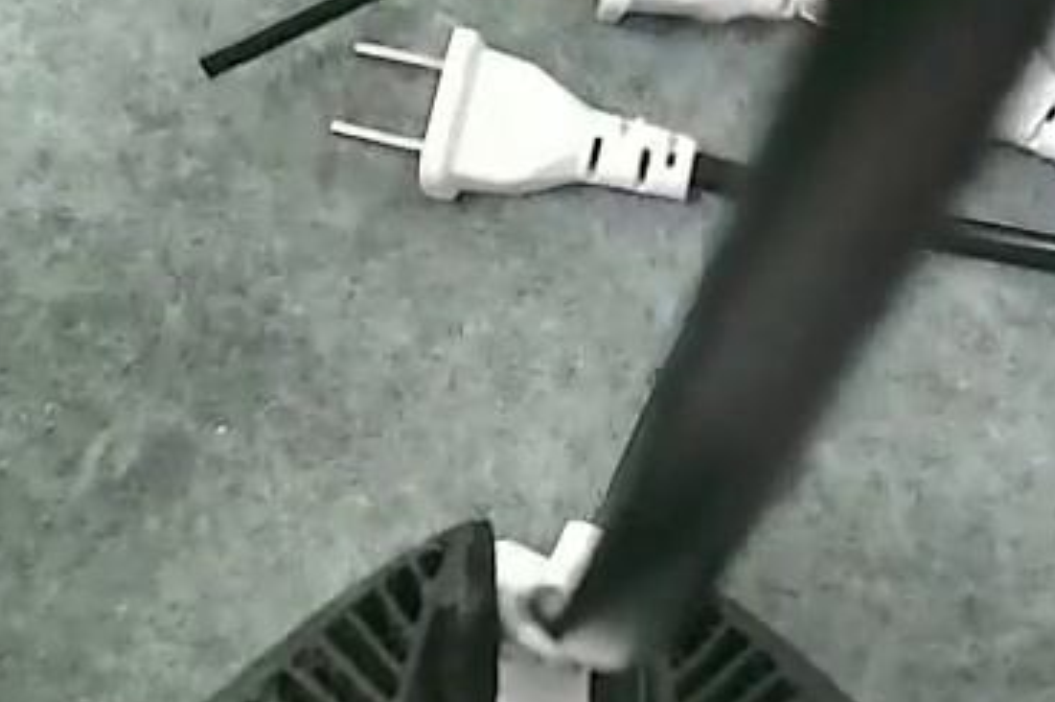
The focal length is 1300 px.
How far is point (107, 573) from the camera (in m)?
0.176
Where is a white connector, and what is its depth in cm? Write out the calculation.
Pixel: (504, 136)
Edges: (486, 191), (545, 73)
Span in pixels = √((545 - 486)² + (191 - 73)²) = 132 px
Physical span ≈ 1.8 cm
Distance = focal length × physical span / span in pixels = 1300 × 1.8 / 132 = 17.7 cm
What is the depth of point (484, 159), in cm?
18.0
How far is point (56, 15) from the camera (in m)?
0.203
